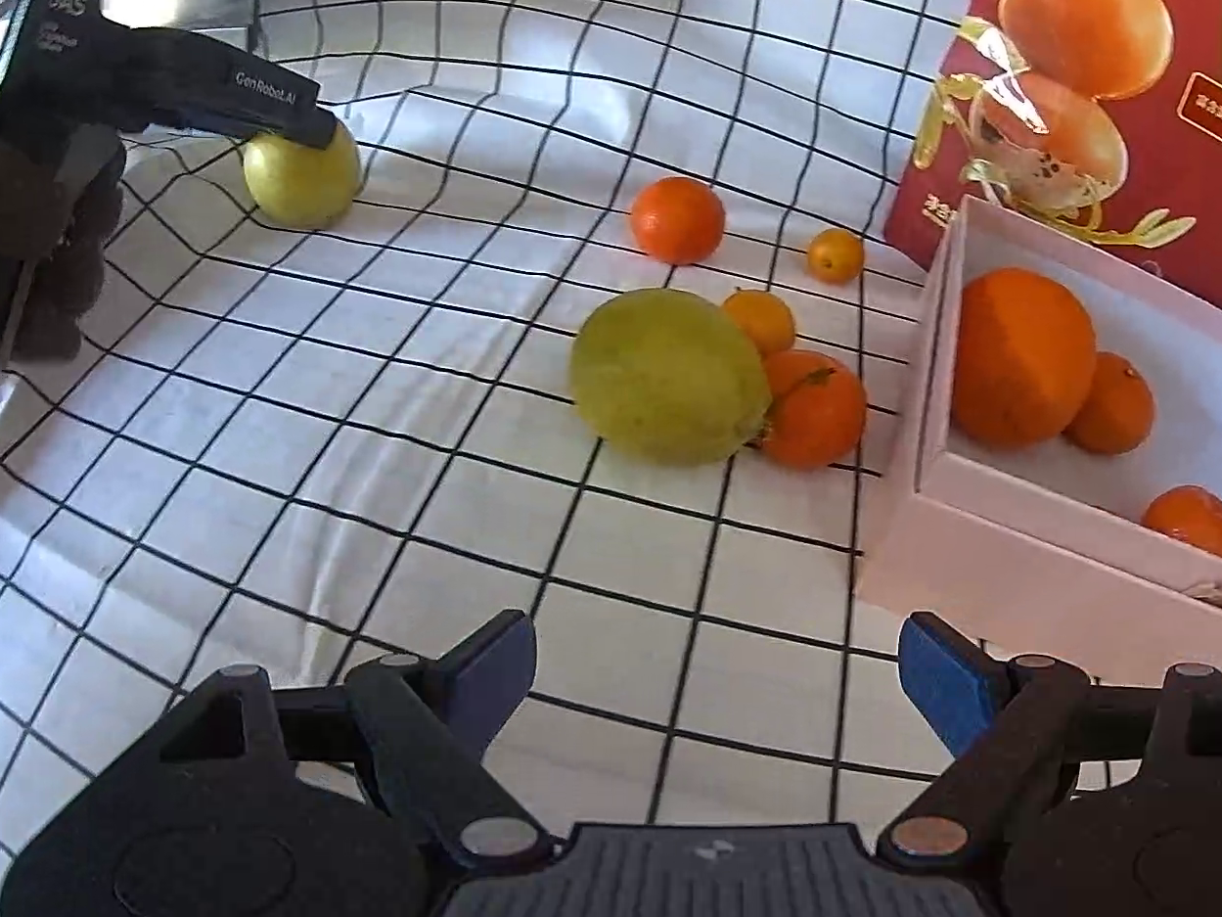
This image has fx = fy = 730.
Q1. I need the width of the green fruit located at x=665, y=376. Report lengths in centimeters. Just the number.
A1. 6.7

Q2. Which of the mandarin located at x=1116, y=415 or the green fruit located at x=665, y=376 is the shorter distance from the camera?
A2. green fruit

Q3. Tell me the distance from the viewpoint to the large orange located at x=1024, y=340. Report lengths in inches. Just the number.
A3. 10.3

